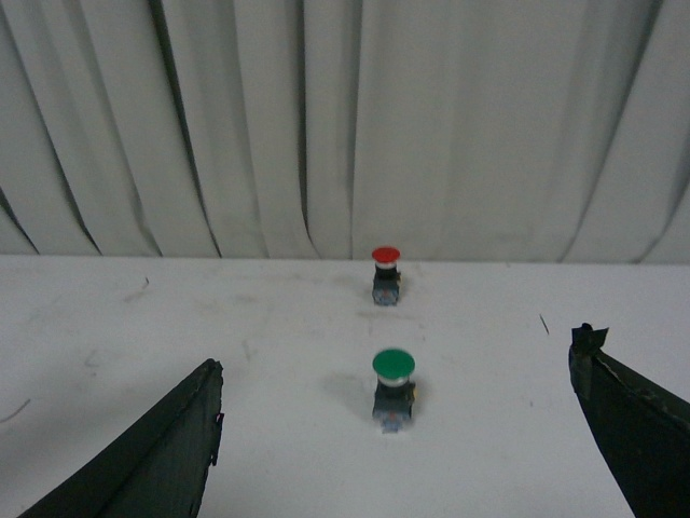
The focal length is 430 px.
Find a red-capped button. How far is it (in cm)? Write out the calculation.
Position in the image: (384, 254)
Opposite edges: (372, 254), (399, 254)
Span in the image = 399 - 372 = 27 px
Physical span ≈ 3.6 cm
Depth = focal length · physical span / span in the image = 430 · 3.6 / 27 = 57.3 cm
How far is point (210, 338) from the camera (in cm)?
55.3
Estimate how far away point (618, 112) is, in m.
0.535
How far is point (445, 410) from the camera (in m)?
0.429
